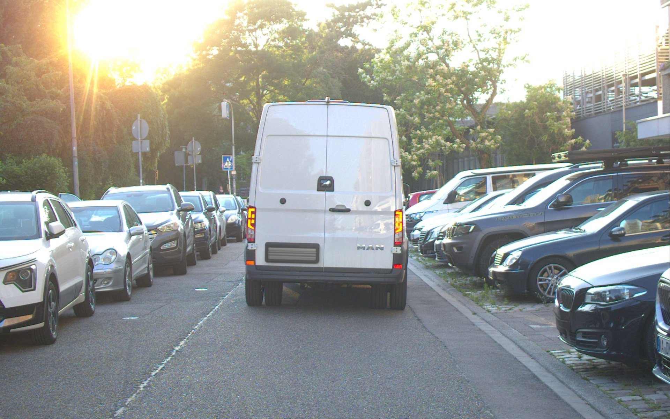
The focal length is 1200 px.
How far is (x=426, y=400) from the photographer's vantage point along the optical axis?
8610 mm

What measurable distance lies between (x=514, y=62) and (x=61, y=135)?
26116 millimetres

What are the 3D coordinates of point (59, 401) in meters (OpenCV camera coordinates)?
(-1.95, 1.39, 8.54)

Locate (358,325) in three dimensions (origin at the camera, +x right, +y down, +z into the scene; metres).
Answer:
(0.29, 1.35, 13.49)

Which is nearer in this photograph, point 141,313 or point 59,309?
point 59,309

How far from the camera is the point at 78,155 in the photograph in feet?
140

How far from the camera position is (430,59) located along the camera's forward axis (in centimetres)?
5968

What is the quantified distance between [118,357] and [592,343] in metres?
4.25

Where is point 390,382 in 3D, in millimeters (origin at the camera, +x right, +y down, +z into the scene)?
(454, 1385, 9417)

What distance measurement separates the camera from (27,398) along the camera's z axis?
8.76 meters

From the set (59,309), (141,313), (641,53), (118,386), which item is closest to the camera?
(118,386)

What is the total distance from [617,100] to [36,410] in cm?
6913

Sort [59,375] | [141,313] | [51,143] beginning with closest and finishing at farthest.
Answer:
[59,375], [141,313], [51,143]

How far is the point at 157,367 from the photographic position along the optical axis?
33.1 feet

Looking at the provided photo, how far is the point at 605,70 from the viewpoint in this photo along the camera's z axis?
7691 centimetres

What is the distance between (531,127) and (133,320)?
6118cm

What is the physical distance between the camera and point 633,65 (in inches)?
2825

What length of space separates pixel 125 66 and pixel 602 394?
5856 centimetres

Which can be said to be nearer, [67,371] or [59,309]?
[67,371]

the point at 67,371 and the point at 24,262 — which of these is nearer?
the point at 67,371

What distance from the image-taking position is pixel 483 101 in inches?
2563

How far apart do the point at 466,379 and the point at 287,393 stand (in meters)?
1.59

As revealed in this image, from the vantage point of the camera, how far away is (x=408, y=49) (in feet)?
205
